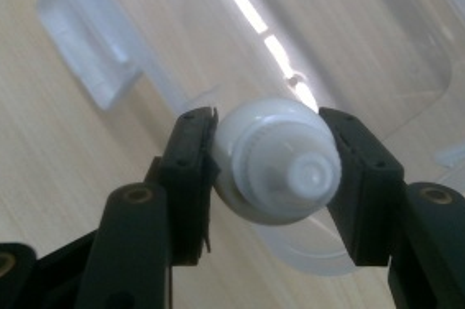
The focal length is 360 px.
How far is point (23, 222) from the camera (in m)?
0.242
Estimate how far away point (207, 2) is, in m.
0.254
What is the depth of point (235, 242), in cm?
25.1
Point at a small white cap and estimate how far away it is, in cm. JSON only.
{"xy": [278, 161], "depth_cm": 7.6}
